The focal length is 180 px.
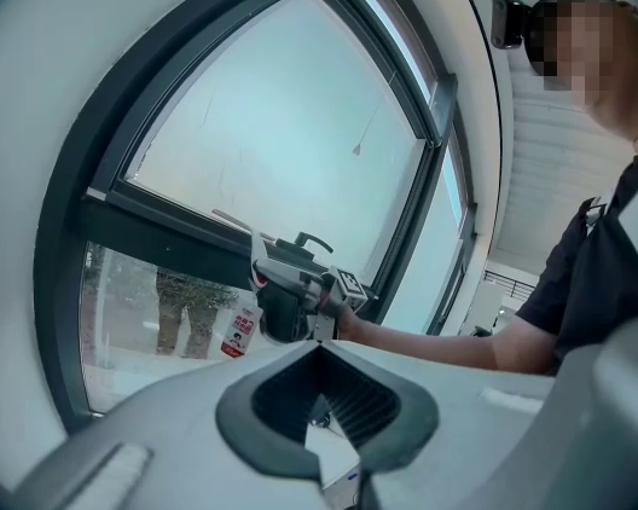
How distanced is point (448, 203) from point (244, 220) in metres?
1.581

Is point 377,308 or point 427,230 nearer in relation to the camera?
point 377,308

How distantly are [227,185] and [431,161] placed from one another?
2.821 ft

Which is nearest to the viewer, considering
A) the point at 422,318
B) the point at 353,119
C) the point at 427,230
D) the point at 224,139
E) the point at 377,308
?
the point at 224,139

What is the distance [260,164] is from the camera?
36.3 centimetres

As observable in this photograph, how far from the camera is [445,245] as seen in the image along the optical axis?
59.22 inches

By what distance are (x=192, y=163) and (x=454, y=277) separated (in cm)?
257.4

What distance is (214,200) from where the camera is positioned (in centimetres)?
32.7

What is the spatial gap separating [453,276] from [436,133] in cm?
188.7

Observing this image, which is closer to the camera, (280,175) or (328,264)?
(280,175)

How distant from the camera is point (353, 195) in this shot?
1.852 feet

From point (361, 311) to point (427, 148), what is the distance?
80.0 cm

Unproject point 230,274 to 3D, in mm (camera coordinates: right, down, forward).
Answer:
(-170, 39, 327)

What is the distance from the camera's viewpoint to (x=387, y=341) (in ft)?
0.862

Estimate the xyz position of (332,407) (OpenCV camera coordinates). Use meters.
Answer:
(0.009, 0.094, 0.093)

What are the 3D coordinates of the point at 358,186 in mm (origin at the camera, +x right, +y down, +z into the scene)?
(129, -225, 568)

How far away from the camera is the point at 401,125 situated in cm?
62.9

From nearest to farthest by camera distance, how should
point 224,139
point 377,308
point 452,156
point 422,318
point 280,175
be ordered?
point 224,139
point 280,175
point 377,308
point 452,156
point 422,318

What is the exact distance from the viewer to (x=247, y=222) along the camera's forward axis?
380 mm

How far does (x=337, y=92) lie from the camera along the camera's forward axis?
415 millimetres

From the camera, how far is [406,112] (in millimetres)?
601

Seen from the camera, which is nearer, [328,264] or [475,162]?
[328,264]

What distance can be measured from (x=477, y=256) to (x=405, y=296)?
2.583m
